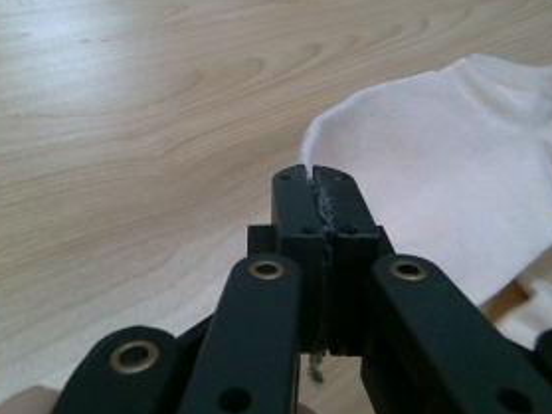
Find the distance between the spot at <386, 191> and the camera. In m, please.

0.161 meters

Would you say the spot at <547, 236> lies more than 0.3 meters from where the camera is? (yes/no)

no

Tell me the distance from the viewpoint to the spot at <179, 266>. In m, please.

0.170 meters

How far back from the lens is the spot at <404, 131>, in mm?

168 millimeters

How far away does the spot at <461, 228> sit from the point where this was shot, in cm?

16.2 centimeters

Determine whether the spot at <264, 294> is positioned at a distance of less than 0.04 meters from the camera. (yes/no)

no

